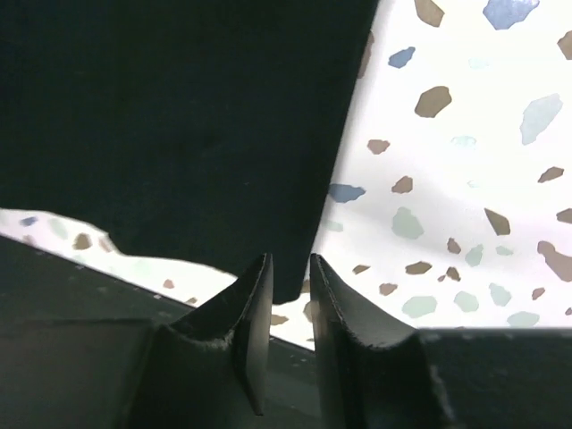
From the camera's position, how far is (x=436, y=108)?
15.8 cm

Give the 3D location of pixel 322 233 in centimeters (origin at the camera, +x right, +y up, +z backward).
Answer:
(1.7, -0.8, -20.3)

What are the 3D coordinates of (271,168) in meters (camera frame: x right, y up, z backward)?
(-0.012, 0.028, -0.189)

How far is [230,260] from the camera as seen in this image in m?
0.224

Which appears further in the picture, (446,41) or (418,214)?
(418,214)

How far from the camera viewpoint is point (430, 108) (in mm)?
159

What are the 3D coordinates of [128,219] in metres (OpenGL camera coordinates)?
(-0.107, 0.000, -0.228)

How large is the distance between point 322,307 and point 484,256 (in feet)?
0.399

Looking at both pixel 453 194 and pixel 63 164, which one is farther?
pixel 63 164

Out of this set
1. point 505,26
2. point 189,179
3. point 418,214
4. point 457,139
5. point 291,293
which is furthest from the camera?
point 291,293

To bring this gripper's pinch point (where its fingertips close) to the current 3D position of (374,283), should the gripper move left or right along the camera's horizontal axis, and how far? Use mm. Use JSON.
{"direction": "right", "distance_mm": 50}

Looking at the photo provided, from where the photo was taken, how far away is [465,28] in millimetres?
142

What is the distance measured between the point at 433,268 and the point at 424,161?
6.3cm

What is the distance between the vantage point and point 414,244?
0.192 meters

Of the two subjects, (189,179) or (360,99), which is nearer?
(360,99)

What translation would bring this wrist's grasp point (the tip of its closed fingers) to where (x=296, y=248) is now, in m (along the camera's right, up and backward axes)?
(0.003, 0.001, -0.060)

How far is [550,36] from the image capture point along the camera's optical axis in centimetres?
13.6

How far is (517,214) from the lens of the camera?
0.171m

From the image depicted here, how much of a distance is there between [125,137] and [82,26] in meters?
0.058

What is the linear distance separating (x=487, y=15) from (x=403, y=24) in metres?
0.032

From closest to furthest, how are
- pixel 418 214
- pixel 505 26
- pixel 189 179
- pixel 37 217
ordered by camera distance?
pixel 505 26 → pixel 418 214 → pixel 189 179 → pixel 37 217

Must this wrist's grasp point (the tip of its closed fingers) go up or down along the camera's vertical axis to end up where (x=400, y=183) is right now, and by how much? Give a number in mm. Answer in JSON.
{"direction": "up", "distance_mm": 36}

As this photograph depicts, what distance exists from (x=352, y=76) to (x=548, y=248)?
0.426 feet

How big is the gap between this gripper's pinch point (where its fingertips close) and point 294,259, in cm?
6.4

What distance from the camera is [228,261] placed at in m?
0.224

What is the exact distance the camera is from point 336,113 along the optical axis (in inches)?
6.58

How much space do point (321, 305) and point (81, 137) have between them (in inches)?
7.28
